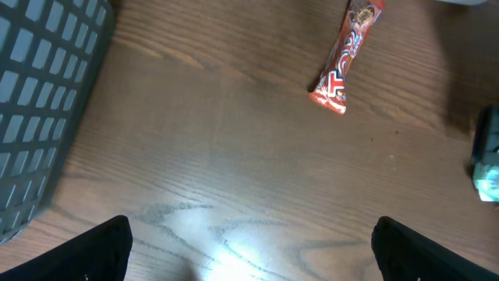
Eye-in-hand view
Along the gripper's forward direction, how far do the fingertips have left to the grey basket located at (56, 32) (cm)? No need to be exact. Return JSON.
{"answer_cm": 19}
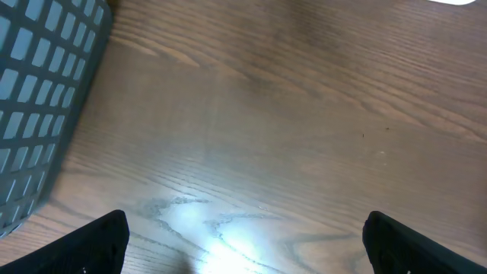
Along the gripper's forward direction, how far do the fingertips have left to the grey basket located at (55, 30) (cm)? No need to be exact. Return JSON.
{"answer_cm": 19}
